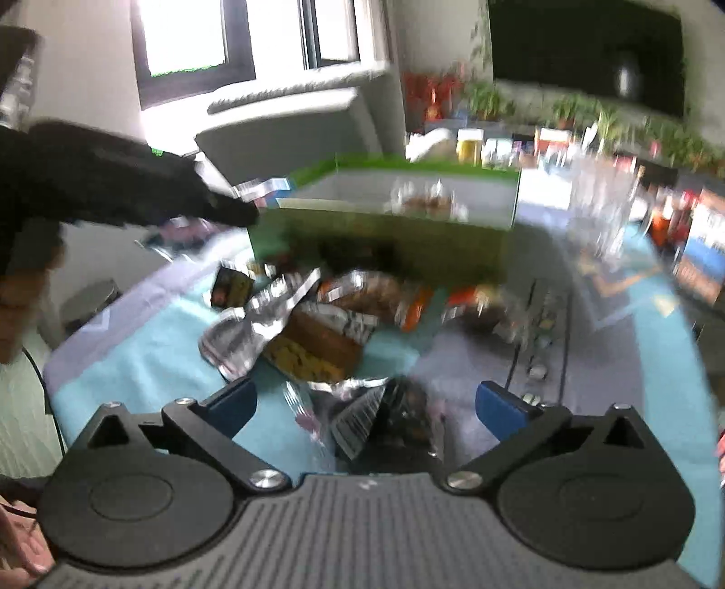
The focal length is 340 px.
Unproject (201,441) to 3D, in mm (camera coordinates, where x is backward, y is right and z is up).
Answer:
(-66, -38, -33)

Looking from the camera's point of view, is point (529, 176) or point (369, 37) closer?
point (529, 176)

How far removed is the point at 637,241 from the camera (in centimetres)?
33.0

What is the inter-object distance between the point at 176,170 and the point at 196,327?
0.191 meters

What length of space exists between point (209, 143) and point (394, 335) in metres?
0.890

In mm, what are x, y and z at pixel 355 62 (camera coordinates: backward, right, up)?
(-2011, -81, 1738)

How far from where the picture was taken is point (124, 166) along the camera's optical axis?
0.091 meters

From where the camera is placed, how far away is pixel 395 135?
771mm

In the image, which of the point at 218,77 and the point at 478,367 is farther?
the point at 218,77

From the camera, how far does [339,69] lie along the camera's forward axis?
2.278ft

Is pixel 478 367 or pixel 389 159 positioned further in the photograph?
pixel 389 159

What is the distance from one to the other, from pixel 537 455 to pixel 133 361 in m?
0.295

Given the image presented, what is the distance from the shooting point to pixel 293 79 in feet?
2.343

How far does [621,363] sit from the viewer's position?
18.8 centimetres

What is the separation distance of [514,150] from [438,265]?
104.3cm

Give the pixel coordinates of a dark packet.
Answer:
(389, 417)

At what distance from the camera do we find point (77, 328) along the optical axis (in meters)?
0.659

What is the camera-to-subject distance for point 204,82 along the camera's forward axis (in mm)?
1123
